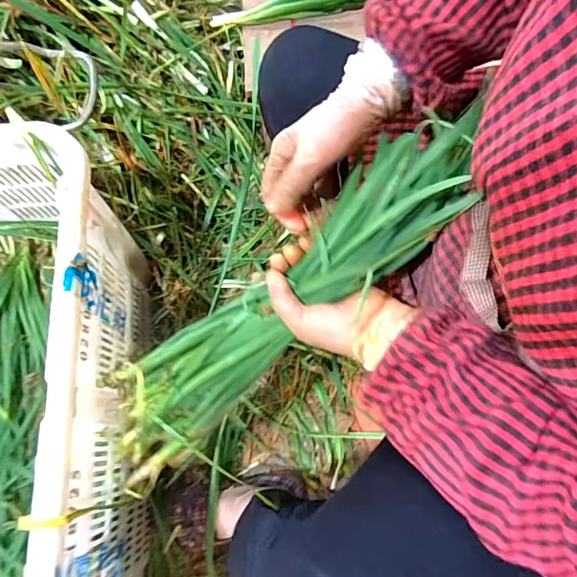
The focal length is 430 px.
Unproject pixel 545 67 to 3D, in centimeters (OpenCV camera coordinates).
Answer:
(13.0, -11.1, 21.2)

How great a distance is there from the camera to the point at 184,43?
2.640 ft

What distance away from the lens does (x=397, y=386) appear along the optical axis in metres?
0.318

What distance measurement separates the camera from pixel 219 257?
819 millimetres

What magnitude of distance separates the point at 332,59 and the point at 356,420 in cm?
54.3

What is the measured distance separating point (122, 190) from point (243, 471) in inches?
21.54

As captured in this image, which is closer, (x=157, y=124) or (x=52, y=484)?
(x=52, y=484)

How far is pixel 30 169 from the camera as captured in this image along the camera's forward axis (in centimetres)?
60.3

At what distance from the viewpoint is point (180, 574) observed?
27.17 inches

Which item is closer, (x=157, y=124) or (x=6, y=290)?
(x=6, y=290)

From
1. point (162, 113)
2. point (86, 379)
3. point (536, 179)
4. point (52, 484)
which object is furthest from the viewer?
point (162, 113)

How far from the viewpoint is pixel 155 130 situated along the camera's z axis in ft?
2.586

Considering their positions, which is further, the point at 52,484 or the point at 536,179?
the point at 52,484

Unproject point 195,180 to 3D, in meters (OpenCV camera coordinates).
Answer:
(-0.176, -0.206, 0.819)

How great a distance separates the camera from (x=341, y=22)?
64.7cm

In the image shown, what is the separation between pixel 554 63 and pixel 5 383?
734mm

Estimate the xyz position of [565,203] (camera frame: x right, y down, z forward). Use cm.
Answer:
(13.3, -4.1, 20.1)

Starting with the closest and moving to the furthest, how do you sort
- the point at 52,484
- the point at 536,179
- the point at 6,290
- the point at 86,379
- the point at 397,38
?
the point at 536,179 < the point at 397,38 < the point at 52,484 < the point at 86,379 < the point at 6,290

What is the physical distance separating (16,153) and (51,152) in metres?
0.056

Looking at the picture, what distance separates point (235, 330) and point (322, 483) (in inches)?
16.55

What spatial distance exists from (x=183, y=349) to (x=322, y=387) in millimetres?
377

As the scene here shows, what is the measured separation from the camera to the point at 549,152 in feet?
0.677

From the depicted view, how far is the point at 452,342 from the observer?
1.024 feet
